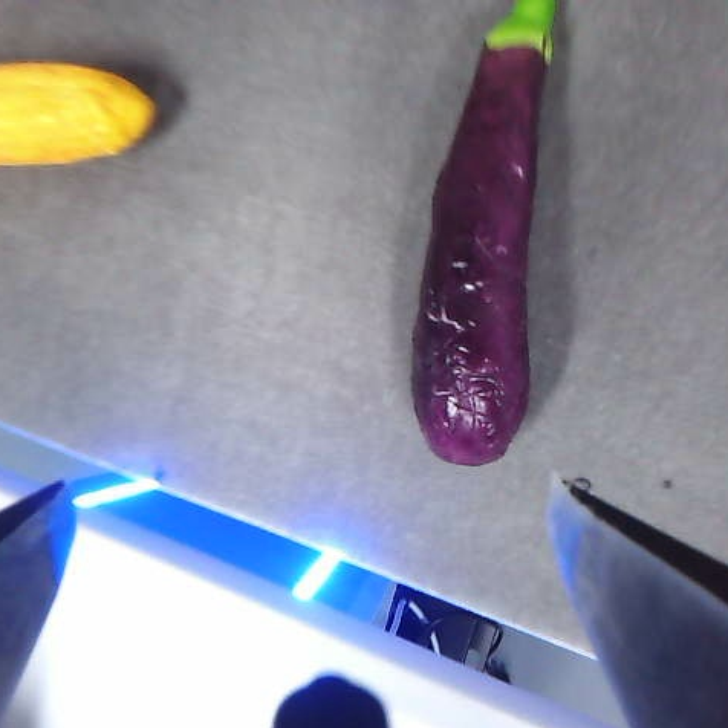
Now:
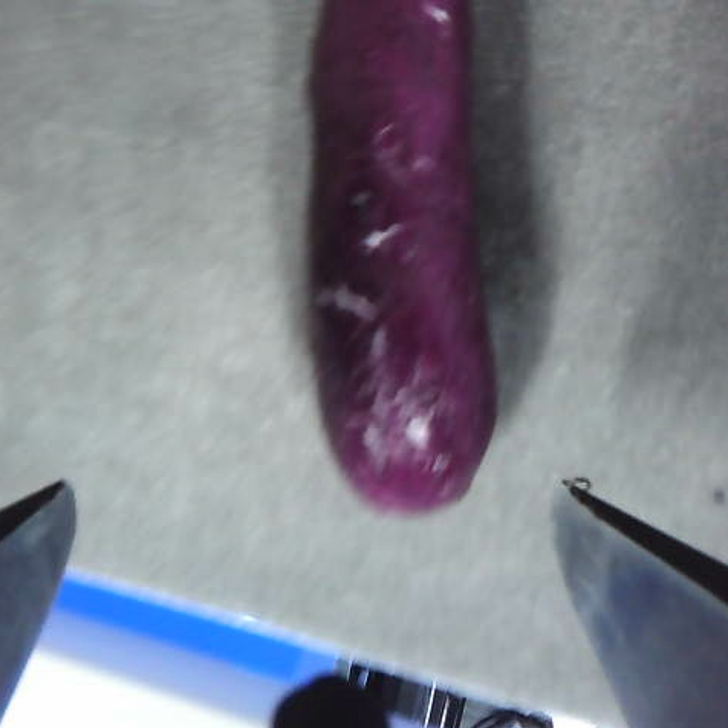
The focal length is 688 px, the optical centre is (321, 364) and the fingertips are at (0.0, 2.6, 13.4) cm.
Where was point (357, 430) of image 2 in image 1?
[442, 399]
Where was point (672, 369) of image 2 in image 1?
[642, 396]
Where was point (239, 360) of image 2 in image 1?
[355, 361]
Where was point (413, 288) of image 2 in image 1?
[487, 319]
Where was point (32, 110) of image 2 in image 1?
[243, 187]
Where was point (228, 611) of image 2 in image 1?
[317, 541]
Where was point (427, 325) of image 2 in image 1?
[493, 340]
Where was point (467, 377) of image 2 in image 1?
[513, 375]
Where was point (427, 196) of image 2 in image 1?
[501, 268]
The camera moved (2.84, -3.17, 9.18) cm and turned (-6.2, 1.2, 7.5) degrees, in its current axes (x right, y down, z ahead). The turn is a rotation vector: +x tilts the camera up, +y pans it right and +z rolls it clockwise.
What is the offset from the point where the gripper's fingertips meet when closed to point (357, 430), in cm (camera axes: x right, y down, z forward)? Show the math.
Match in image 1: (442, 399)
Lens distortion: small
Corrected for the turn = (442, 399) rotated by (6.2, -1.2, -7.5) degrees = (426, 310)
Shift in y = 310 - 430 = -120 px
Pixels from centre = 310 - 364 = -54 px
Depth = (focal length · move down - pixels from centre · move ahead) / shift = (688 · (-3.17) - (-54) · 9.18) / (-120) = (-2180.96 - (-495.72)) / (-120) = -1685.24 / (-120) = 14.0 cm
Right of the camera = (x - centre x) · depth / focal length = (357 - 321) · 14.0 / 688 = 0.7 cm
Down from the camera = (y - centre y) · depth / focal length = (430 - 364) · 14.0 / 688 = 1.3 cm
From the fingertips = (right, down, depth) - fingertips = (0.7, 1.3, 14.0) - (0.0, 2.6, 13.4) = (0.7, -1.3, 0.6) cm
Between the fingers? maybe
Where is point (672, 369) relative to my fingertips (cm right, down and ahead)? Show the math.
Match in image 1: (642, 396)
Lens distortion: small
Corrected for the turn = (642, 396) rotated by (6.2, -1.2, -7.5) degrees = (622, 281)
Shift in y = 281 - 369 = -88 px
Pixels from centre = 281 - 364 = -83 px
Depth = (focal length · move down - pixels from centre · move ahead) / shift = (688 · (-3.17) - (-83) · 9.18) / (-88) = (-2180.96 - (-761.94)) / (-88) = -1419.02 / (-88) = 16.1 cm
Right of the camera = (x - centre x) · depth / focal length = (672 - 321) · 16.1 / 688 = 8.2 cm
Down from the camera = (y - centre y) · depth / focal length = (369 - 364) · 16.1 / 688 = 0.1 cm
From the fingertips = (right, down, depth) - fingertips = (8.2, 0.1, 16.1) - (0.0, 2.6, 13.4) = (8.2, -2.5, 2.7) cm
Between the fingers? no
